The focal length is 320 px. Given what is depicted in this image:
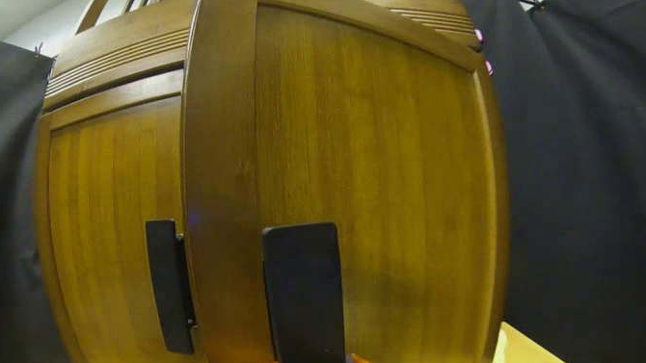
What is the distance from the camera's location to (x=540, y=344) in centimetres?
74.2

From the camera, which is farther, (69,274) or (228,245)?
(69,274)

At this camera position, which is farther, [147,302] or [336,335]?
[147,302]

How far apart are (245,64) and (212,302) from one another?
138 mm

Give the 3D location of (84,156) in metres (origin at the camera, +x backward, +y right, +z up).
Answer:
(-0.267, -0.263, 0.045)

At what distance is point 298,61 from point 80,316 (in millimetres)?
387

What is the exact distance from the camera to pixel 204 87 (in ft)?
0.448

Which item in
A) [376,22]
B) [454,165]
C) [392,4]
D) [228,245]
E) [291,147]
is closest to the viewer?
[228,245]

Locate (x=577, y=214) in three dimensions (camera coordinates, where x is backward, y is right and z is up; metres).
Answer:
(-0.779, 0.865, -0.077)

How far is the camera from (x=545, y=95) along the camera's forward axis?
848mm

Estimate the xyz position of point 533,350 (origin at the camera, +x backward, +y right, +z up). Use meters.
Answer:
(-0.559, 0.581, -0.480)

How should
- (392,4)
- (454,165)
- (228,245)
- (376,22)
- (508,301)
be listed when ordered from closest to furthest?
(228,245) < (376,22) < (454,165) < (392,4) < (508,301)

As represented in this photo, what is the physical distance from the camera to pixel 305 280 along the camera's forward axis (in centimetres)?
11.4

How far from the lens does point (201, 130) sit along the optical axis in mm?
134

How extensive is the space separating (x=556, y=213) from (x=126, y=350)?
115.6cm

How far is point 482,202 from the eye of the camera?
260mm

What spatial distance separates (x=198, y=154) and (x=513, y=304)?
1.070 meters

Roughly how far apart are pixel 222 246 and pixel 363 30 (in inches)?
7.61

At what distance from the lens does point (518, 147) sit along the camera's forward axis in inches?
33.72

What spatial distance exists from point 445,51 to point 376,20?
79 mm

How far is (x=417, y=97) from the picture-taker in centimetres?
22.4

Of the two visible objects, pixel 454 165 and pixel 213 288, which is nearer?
pixel 213 288

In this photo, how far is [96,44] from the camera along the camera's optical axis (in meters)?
0.291
